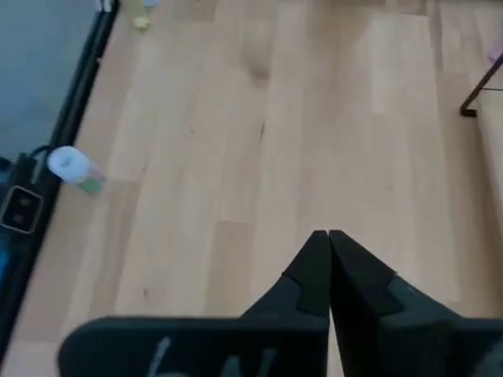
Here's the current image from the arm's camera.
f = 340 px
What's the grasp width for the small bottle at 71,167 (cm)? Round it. 3 cm
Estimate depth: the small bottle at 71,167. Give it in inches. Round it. 14 in
